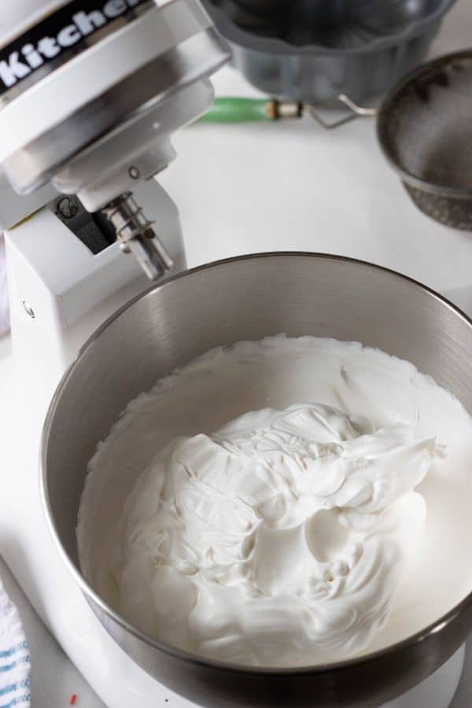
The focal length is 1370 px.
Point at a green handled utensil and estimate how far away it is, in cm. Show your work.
Location: (275, 110)
Edges: (208, 110), (376, 112)
Apparent span = √((376 - 208)² + (112 - 110)²) = 168 px
Actual span ≈ 13.0 cm
Distance = focal length · actual span / apparent span = 1370 · 13.0 / 168 = 106.0 cm
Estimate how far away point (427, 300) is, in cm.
82.1
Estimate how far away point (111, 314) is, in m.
0.823
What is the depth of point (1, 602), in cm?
83.0
